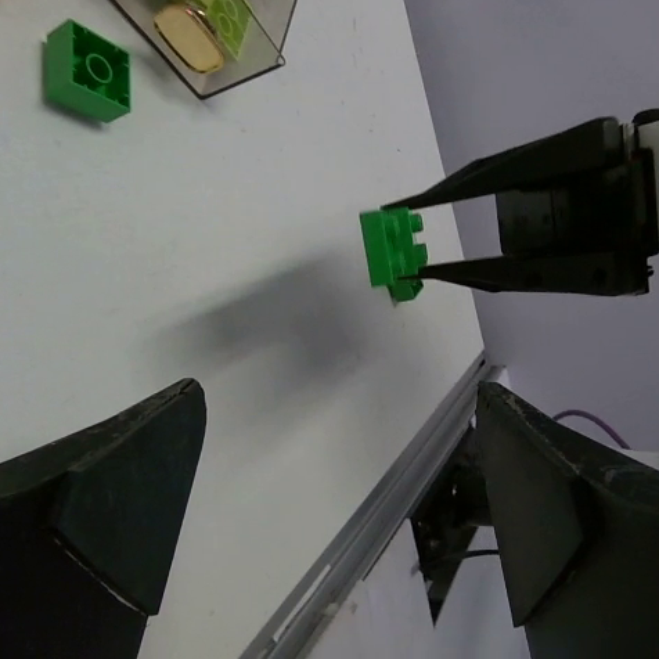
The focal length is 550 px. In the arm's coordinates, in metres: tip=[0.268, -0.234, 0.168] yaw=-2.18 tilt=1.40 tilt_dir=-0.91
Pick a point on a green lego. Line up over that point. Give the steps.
Green lego: pixel (86, 78)
Going straight down, the gripper lands at: (21, 434)
Gap right in the image ≈ -0.019 m (measured in the arm's xy plane; from this camera angle, the point appears right of the landing spot)
Gap up in the image ≈ 0.160 m
Image right, in the arm's axes = (cos(yaw), sin(yaw)) = (cos(-2.18), sin(-2.18)) = (-0.572, -0.820)
Image up, in the arm's axes = (-sin(yaw), cos(yaw)) = (0.820, -0.572)
Move = gap right × image right + gap up × image up = -0.019 × (-0.572, -0.820) + 0.160 × (0.820, -0.572) = (0.142, -0.076) m
Target = tip + move = (0.268, -0.234) + (0.142, -0.076) = (0.410, -0.310) m
Length of the move = √(0.142² + (-0.076)²) = 0.161 m
Lined up before the move (within 0.02 m)? 0.161 ≥ 0.02, so no
